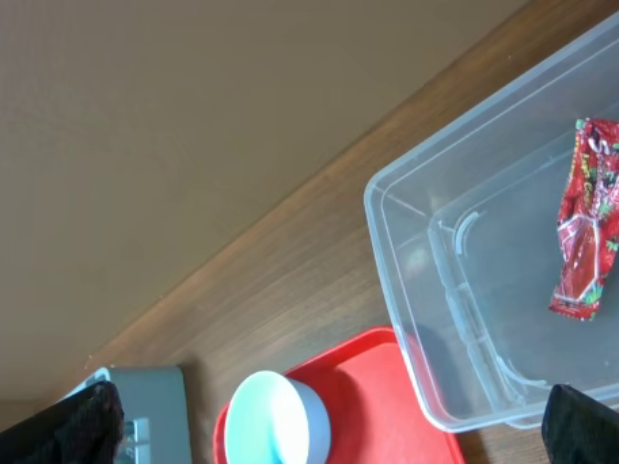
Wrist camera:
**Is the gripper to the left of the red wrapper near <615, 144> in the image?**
Yes

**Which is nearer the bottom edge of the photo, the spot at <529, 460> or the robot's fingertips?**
The spot at <529, 460>

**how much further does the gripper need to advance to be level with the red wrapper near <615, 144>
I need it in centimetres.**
About 22.6 centimetres

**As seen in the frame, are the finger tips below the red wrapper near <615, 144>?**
Yes

